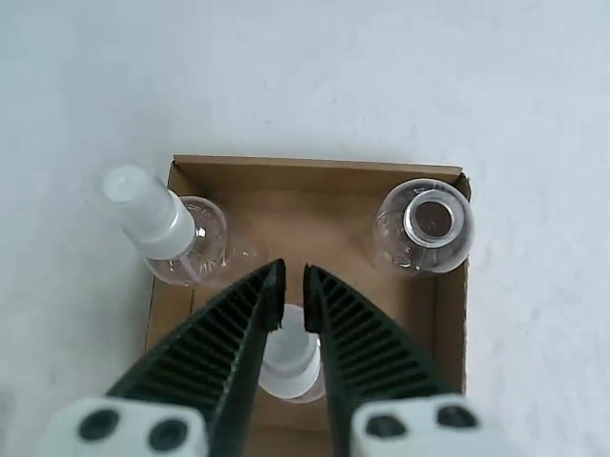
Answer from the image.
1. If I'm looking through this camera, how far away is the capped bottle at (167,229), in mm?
around 154 mm
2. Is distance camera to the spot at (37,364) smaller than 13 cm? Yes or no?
no
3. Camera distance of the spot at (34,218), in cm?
around 31 cm
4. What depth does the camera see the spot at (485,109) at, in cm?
around 31 cm
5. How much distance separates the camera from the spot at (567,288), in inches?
around 11 in
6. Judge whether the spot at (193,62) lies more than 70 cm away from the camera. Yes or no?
no
